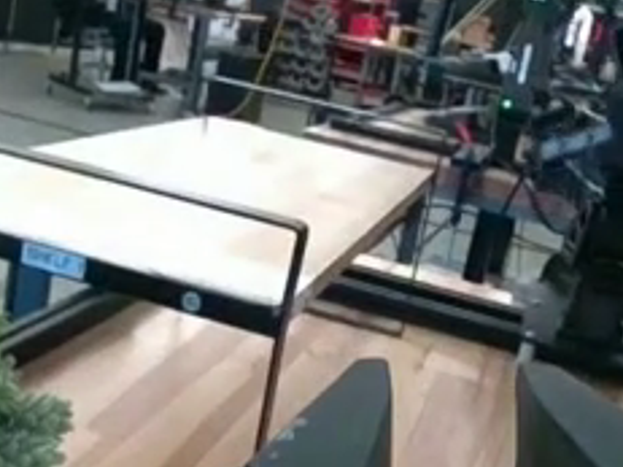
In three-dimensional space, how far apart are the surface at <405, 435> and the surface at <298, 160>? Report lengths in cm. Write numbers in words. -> twenty-two centimetres
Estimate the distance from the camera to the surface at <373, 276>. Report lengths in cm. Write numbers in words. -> eighty-seven centimetres
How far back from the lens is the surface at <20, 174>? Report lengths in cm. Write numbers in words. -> forty-three centimetres
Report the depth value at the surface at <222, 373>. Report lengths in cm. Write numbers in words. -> sixty-two centimetres
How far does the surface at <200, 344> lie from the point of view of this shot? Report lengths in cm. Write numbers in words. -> sixty-six centimetres
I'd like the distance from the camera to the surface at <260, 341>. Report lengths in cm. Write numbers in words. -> sixty-eight centimetres
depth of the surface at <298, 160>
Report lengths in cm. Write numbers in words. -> sixty-seven centimetres
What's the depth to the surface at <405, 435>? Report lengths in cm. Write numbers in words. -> fifty-seven centimetres
